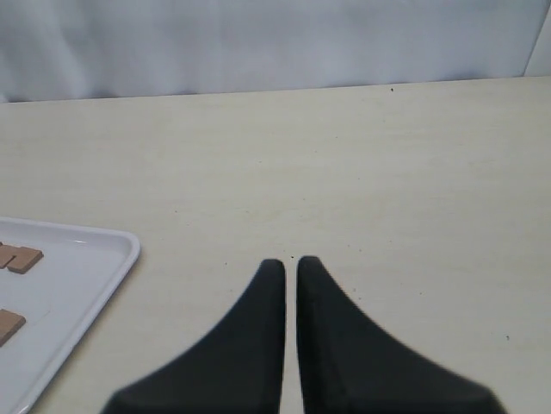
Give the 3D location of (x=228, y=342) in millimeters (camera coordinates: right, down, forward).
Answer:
(-8, 26, 73)

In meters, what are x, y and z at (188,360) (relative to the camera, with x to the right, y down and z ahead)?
(-0.014, 0.027, 0.067)

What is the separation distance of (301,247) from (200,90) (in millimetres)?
408

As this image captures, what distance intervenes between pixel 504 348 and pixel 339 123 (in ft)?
1.175

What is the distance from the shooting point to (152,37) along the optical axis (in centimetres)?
65.4

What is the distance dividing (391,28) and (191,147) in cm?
34.1

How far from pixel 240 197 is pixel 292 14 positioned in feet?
1.034

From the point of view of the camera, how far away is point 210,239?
0.410 m

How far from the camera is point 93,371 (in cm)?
30.7

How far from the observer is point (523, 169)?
465 mm

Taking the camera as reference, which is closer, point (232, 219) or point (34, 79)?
point (232, 219)

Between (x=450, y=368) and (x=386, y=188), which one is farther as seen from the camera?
(x=386, y=188)

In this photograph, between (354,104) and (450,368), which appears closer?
(450,368)

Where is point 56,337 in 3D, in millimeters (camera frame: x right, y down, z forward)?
(-169, 114, 331)

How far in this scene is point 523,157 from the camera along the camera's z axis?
0.486m

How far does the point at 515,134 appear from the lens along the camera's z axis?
52.5cm

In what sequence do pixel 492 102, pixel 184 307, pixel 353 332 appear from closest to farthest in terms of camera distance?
pixel 353 332
pixel 184 307
pixel 492 102

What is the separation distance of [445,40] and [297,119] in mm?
254

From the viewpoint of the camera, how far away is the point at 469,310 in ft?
1.062

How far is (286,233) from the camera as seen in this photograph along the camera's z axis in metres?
0.408

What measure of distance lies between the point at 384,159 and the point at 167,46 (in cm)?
38.4

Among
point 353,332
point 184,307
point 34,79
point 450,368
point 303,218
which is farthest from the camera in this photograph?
point 34,79

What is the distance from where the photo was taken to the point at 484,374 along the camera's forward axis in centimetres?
28.2
